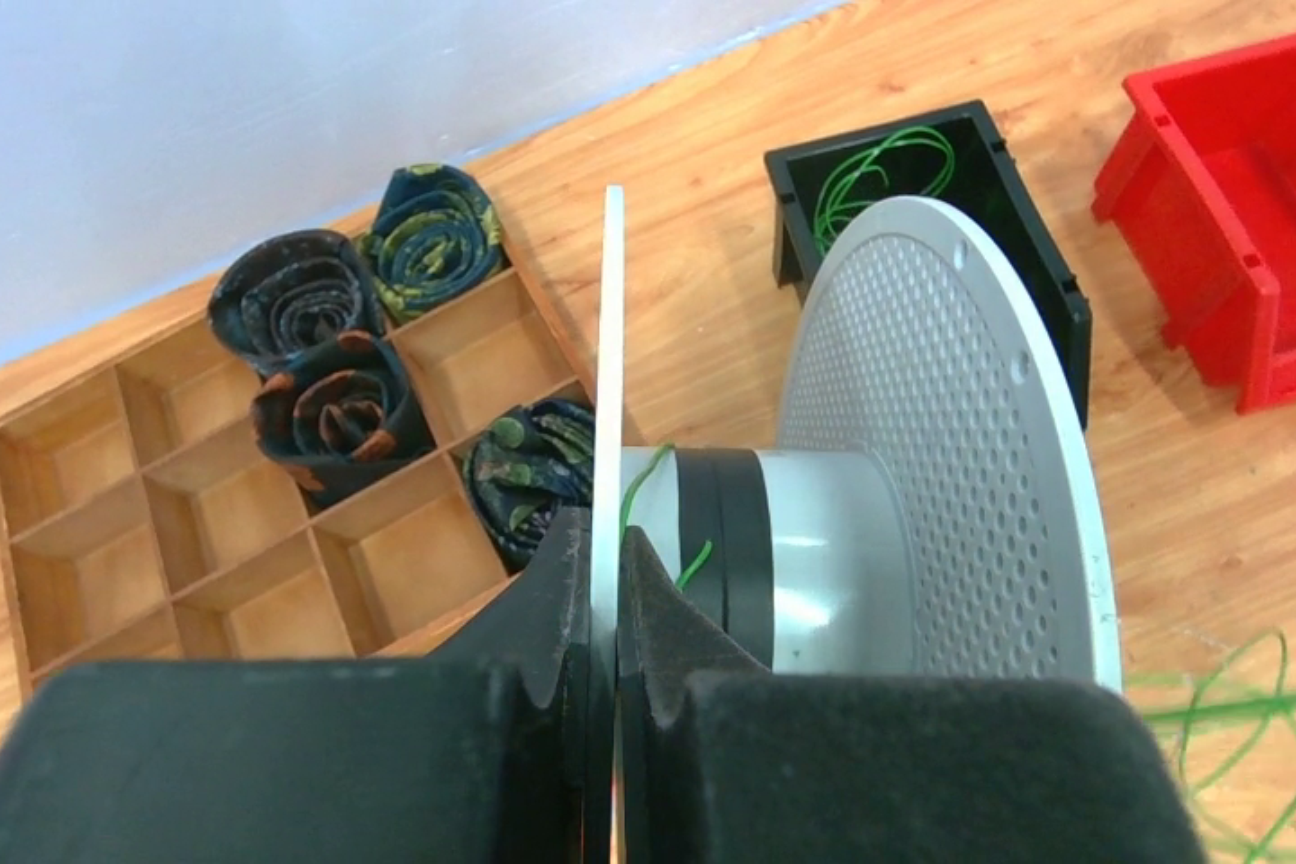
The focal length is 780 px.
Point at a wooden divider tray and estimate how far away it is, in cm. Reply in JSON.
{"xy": [173, 558], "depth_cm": 43.7}
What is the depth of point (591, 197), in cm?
53.2
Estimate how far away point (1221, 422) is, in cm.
40.7
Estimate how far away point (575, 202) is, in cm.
53.2
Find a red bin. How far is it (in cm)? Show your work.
Pixel: (1250, 107)
Opposite edges: (1225, 53), (1225, 384)
Span in pixels = 384 - 53 = 331 px
Actual span ≈ 17.3 cm
Depth = focal length × actual span / span in pixels = 780 × 17.3 / 331 = 40.8 cm
